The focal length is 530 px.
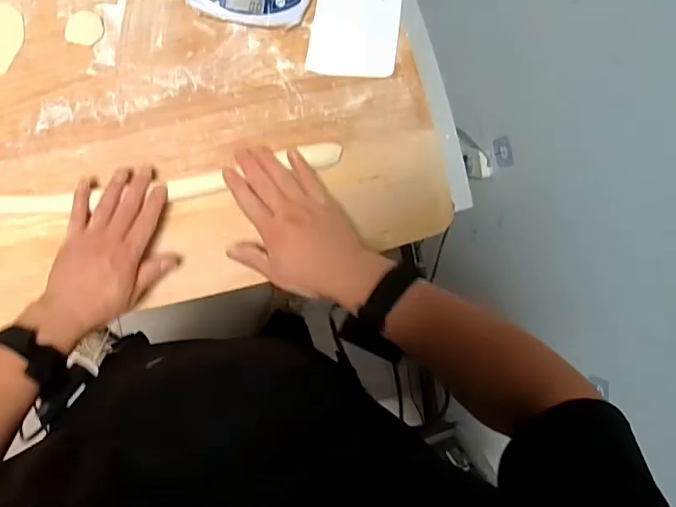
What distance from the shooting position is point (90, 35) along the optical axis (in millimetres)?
489

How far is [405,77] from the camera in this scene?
0.601 meters

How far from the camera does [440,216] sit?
0.629 m

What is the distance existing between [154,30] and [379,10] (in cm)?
27.0

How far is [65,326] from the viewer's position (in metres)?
0.406

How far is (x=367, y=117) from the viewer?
0.589m

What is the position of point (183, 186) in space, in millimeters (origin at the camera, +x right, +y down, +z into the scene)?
(-158, -68, 517)

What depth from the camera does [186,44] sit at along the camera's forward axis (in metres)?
0.525

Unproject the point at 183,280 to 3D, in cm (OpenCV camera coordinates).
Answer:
(-15.9, 2.9, 52.8)

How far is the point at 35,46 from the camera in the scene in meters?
0.473

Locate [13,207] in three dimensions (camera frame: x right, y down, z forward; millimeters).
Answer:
(-337, -43, 473)

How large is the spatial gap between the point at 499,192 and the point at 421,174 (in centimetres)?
50.2

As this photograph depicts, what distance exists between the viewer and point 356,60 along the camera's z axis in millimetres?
578

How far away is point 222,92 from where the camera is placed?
537mm
